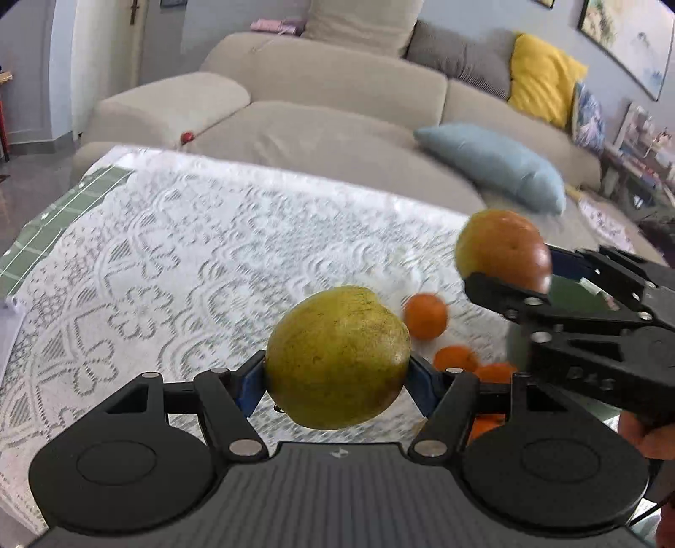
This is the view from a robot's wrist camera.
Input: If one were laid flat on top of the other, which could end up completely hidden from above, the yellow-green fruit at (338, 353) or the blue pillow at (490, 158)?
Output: The yellow-green fruit.
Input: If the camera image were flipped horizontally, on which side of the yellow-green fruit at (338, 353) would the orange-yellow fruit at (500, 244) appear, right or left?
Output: Left.
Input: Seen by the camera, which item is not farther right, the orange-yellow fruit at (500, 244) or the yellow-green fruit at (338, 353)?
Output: The yellow-green fruit.
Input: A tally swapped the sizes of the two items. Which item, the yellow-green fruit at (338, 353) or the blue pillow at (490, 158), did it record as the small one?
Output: The blue pillow.
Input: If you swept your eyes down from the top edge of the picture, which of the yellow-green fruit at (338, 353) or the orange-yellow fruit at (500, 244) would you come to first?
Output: The orange-yellow fruit.
